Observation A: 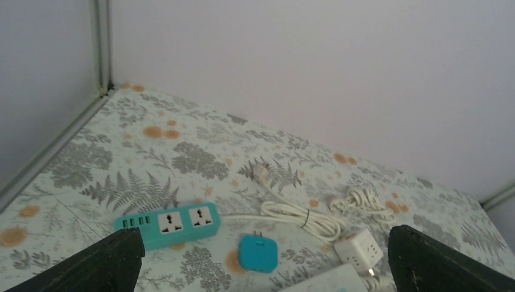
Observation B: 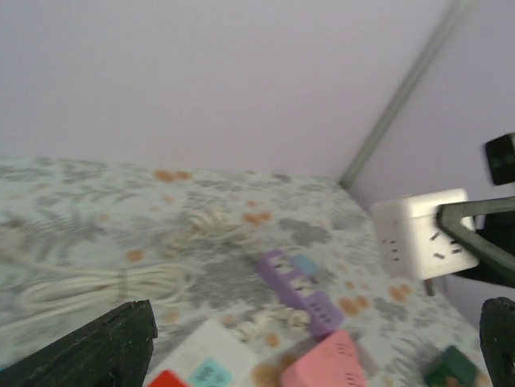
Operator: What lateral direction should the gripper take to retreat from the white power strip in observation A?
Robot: left
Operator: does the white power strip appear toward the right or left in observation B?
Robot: right
